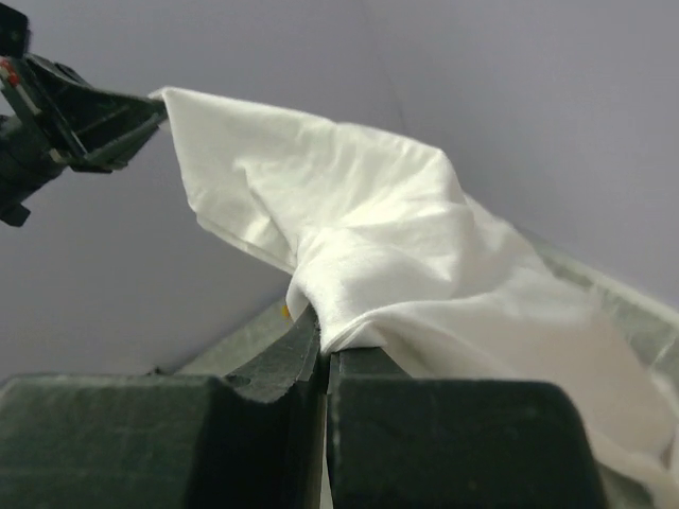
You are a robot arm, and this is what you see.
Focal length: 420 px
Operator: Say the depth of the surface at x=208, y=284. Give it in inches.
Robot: Maybe 33.4 in.
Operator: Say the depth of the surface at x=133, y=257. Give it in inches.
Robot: Maybe 29.8 in.
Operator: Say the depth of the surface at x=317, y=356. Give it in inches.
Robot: Maybe 3.5 in.
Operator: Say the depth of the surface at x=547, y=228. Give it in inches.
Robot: Maybe 27.6 in.
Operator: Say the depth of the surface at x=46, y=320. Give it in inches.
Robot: Maybe 29.1 in.
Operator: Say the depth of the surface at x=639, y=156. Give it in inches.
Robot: Maybe 18.3 in.
